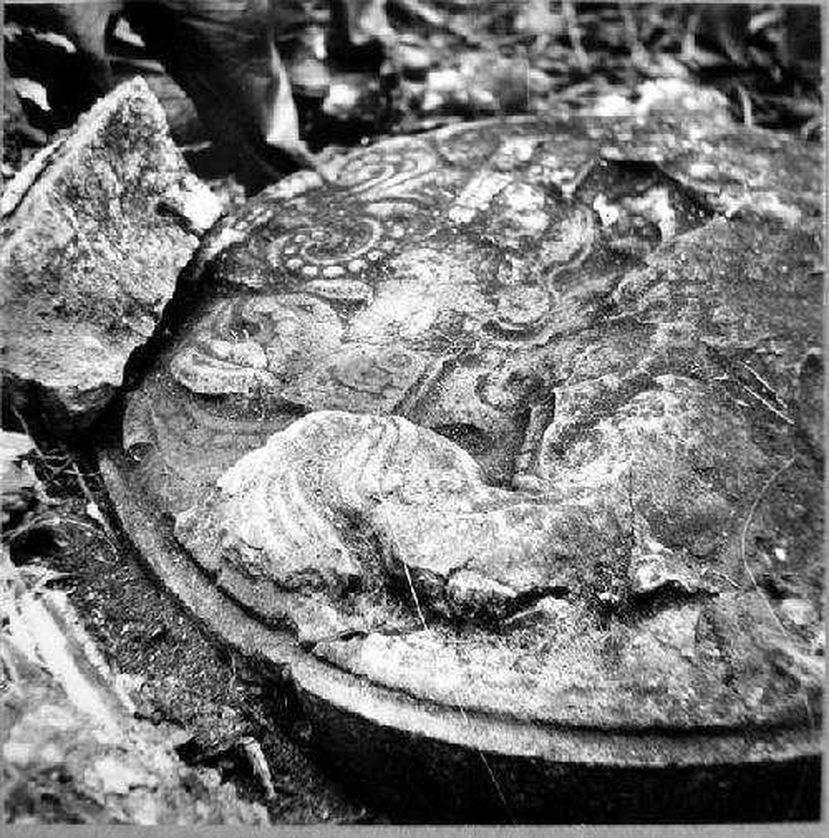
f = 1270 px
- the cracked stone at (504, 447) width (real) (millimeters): 950
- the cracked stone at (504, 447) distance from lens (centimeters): 175.3
